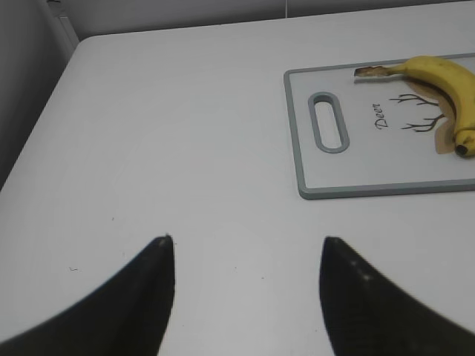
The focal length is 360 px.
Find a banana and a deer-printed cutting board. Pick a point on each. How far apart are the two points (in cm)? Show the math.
Banana: at (454, 79), depth ≈ 45.1 cm
Deer-printed cutting board: at (393, 147), depth ≈ 42.6 cm
Difference across the image ≈ 12.0 cm
Depth difference = 45.1 - 42.6 = 2.5 cm
Distance = √(difference across the image² + depth difference²) = √(12.0² + 2.5²) = 12.3 cm
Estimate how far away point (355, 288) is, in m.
0.087
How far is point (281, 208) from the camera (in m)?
0.396
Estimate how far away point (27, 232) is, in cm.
41.4
